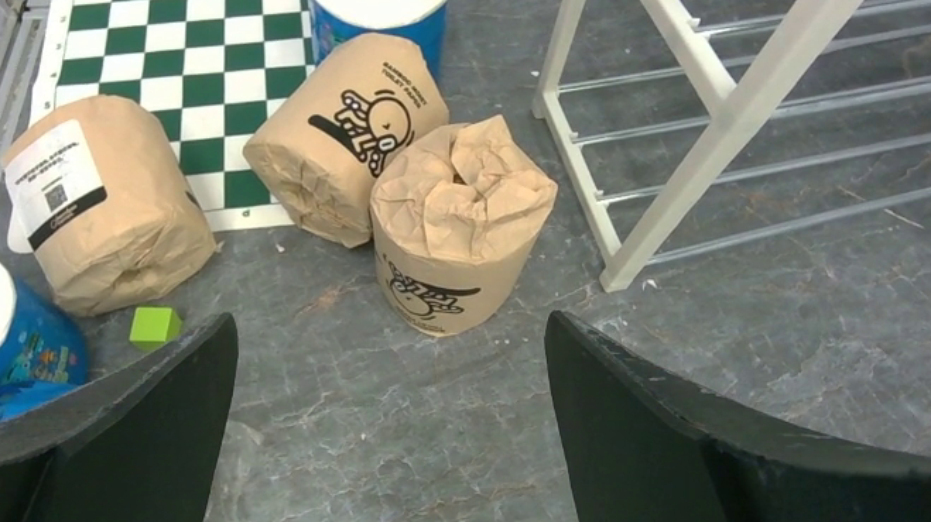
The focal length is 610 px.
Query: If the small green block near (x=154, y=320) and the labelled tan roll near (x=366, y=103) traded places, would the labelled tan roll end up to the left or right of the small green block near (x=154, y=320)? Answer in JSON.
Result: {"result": "left"}
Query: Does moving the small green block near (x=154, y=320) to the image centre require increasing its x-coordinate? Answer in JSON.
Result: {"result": "yes"}
